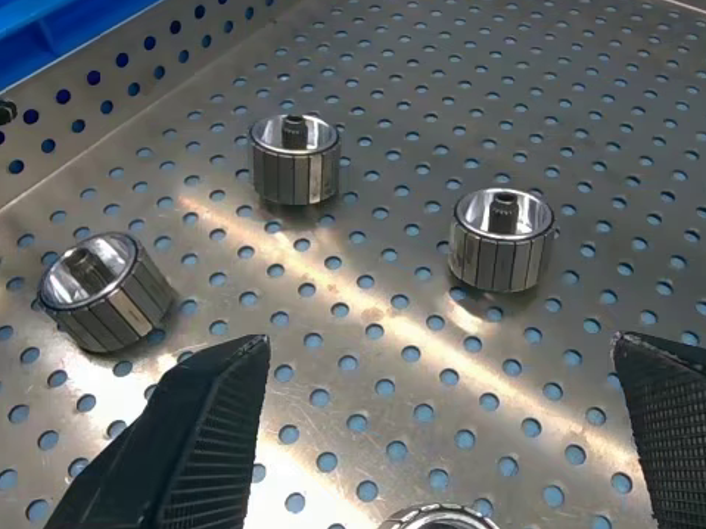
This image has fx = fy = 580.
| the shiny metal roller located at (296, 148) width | 3.6 centimetres |
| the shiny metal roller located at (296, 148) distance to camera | 24.9 centimetres |
